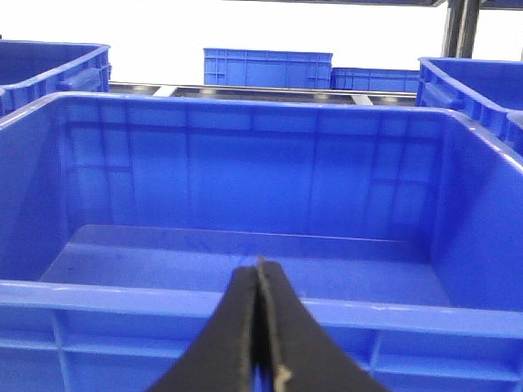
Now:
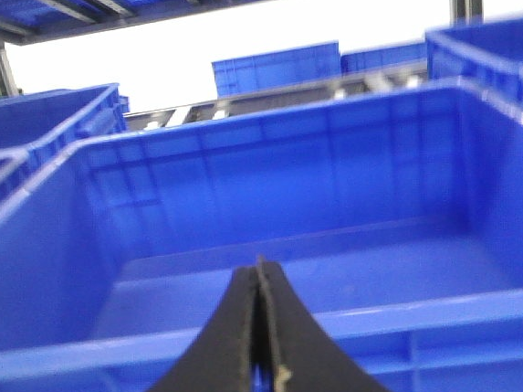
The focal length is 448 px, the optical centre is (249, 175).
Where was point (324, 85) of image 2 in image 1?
[312, 93]
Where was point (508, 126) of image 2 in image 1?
[491, 161]
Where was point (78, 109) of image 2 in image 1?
[64, 62]
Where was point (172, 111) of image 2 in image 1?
[157, 88]
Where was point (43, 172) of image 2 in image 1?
[17, 112]
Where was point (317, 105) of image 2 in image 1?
[311, 106]
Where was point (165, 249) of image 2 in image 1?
[126, 220]
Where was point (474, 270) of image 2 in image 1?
[427, 296]
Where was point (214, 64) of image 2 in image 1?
[206, 50]
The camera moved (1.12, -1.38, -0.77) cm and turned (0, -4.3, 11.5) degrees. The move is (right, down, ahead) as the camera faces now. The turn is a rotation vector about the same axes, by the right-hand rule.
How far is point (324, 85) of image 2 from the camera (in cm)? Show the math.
Same point in image 1: (312, 93)
Lens distortion: small
With the camera's turn undone = (312, 93) rotated by (0, 4.3, -11.5) degrees = (329, 78)
Parallax in y = 78 - 85 = -7 px, too small to triangulate
Depth ≈ 113.7 cm
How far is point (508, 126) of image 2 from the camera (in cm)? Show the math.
Same point in image 1: (491, 161)
Lens distortion: small
With the camera's turn undone = (491, 161) rotated by (0, 4.3, -11.5) degrees = (528, 107)
Parallax in x = 528 - 508 = 20 px
Pixels from centre = 528 - 249 = 279 px
Depth = (focal length × move right - pixels from centre × move ahead) / parallax = (448 × 1.12 - 279 × (-0.77)) / 20 = (501.76 - (-214.83)) / 20 = 716.59 / 20 = 35.8 cm
